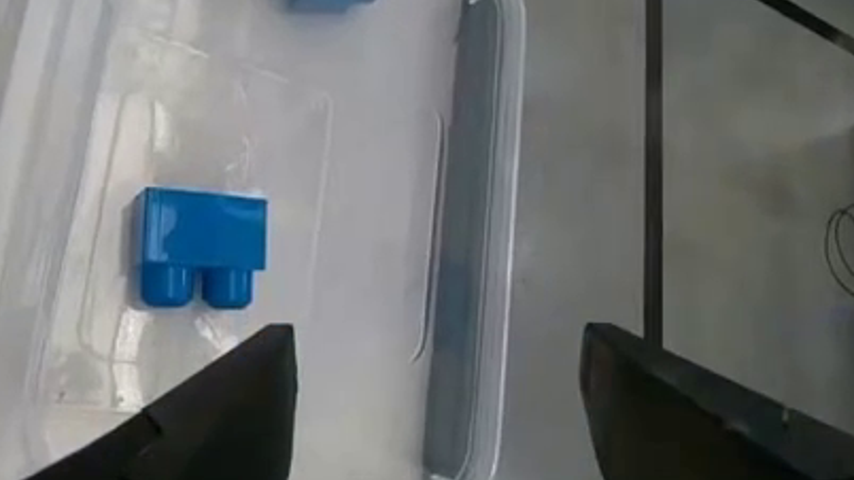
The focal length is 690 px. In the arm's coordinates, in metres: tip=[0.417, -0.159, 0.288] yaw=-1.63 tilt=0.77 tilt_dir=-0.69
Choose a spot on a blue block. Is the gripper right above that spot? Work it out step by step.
Blue block: at (200, 228)
Spot straight below the gripper: (113, 395)
Error right in the picture ~ 0.028 m
Error up in the picture ~ 0.083 m
Picture right, in the arm's axes = (cos(yaw), sin(yaw)) = (cos(-1.63), sin(-1.63)) = (-0.059, -0.998)
Picture up, in the arm's axes = (-sin(yaw), cos(yaw)) = (0.998, -0.059)
Move = error right * picture right + error up * picture up = 0.028 * (-0.059, -0.998) + 0.083 * (0.998, -0.059) = (0.081, -0.033) m
Target = tip + move = (0.417, -0.159) + (0.081, -0.033) = (0.498, -0.192) m
Length of the move = sqrt(0.081**2 + (-0.033)**2) = 0.087 m
Lined up (within 0.02 m)? 0.087 >= 0.02, so no
